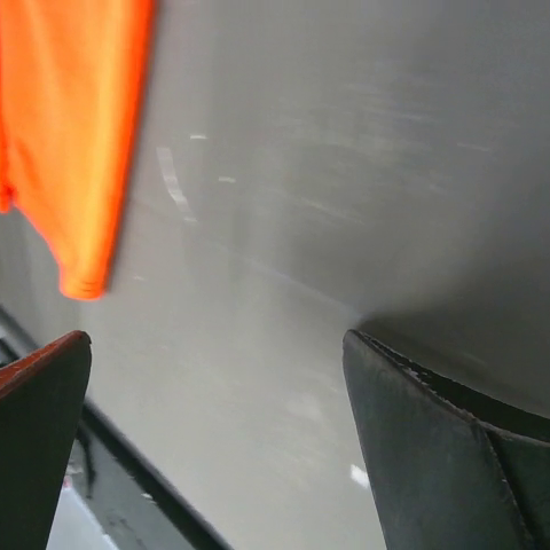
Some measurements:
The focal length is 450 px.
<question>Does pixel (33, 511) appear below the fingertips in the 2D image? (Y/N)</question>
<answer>Y.</answer>
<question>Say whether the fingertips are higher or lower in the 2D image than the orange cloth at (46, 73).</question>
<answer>The fingertips are lower in the 2D image.</answer>
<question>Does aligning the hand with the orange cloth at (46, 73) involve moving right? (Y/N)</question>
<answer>N</answer>
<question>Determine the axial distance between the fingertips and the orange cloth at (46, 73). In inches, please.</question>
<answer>Moving straight along its axis, the tool tip reaches the level of the orange cloth at (46, 73) after 6 in.</answer>
